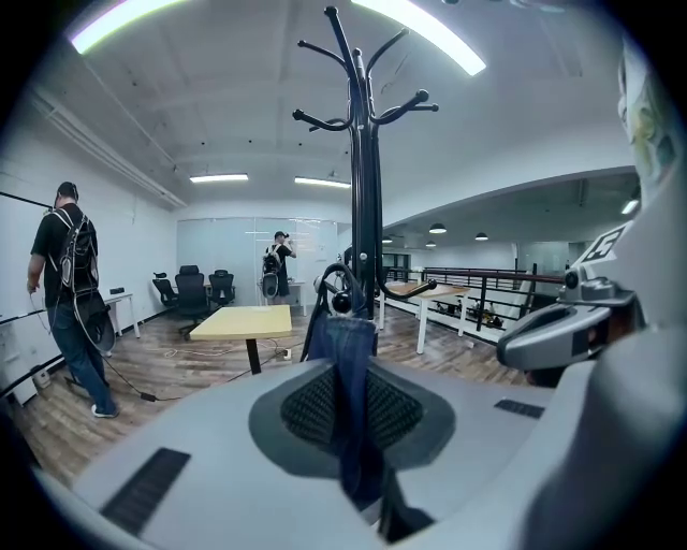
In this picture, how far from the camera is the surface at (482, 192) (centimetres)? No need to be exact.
182 cm
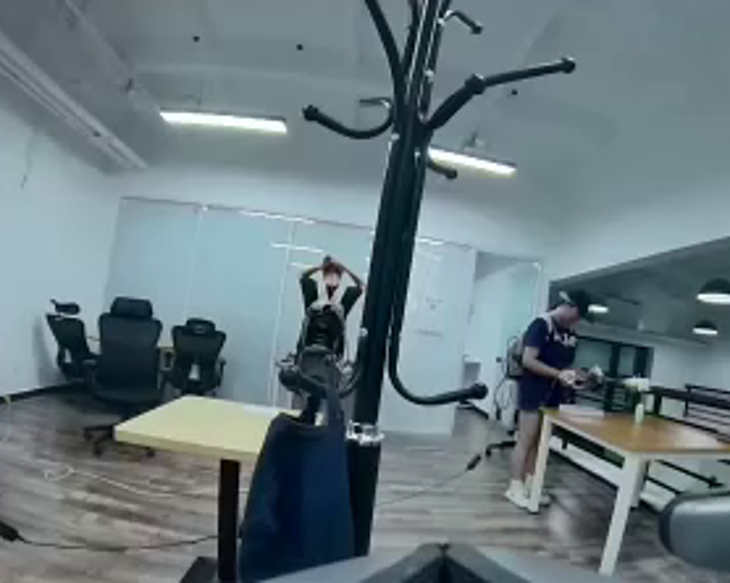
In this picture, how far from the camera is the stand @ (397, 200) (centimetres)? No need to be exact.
47 cm
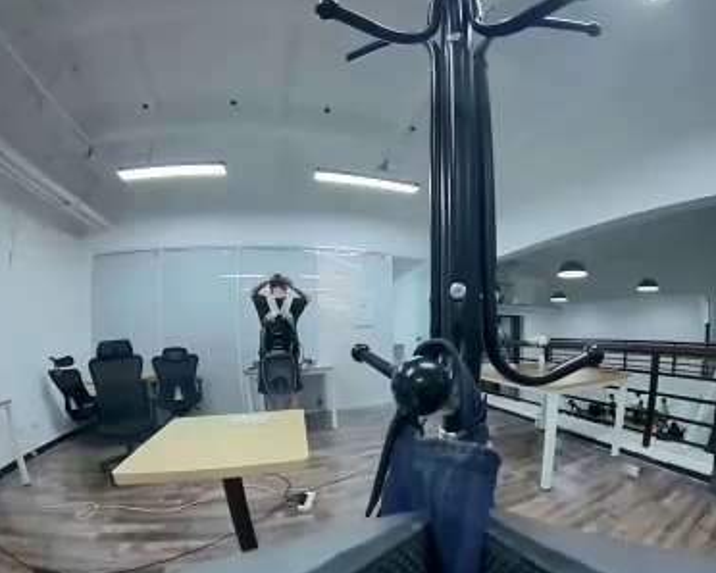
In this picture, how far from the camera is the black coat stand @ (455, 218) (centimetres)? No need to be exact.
21 cm
